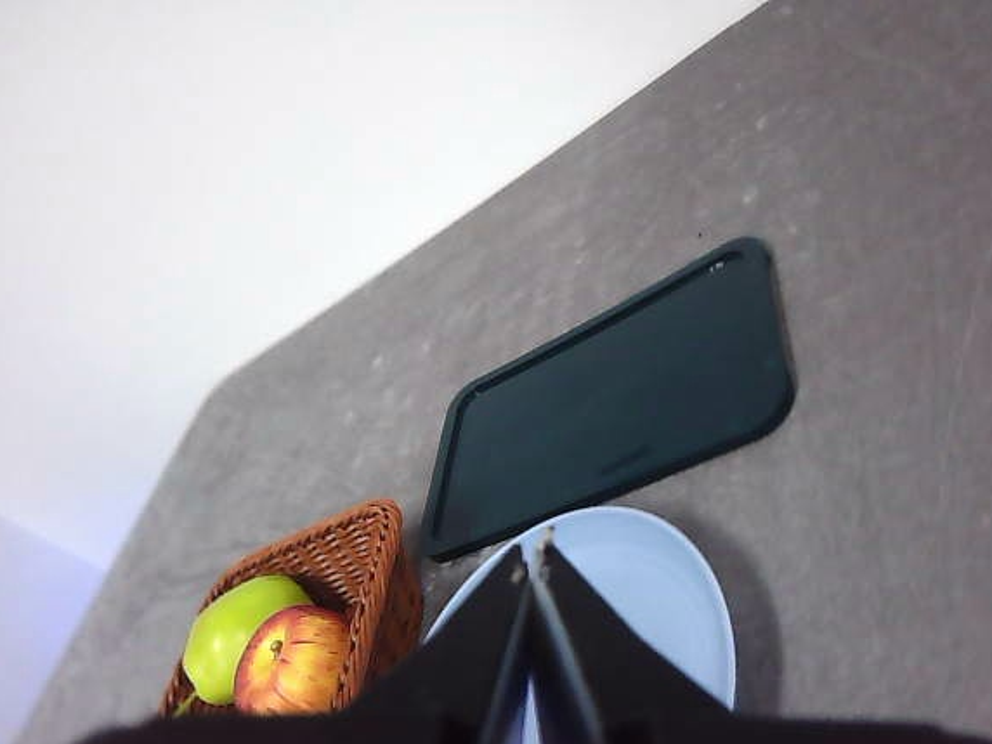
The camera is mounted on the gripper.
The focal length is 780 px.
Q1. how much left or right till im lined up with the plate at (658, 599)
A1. 59 millimeters right.

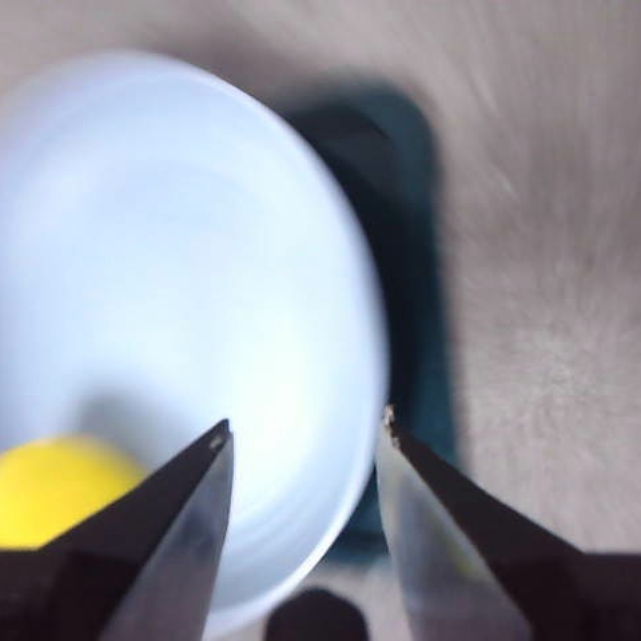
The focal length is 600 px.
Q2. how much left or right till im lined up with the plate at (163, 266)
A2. 56 millimeters left.

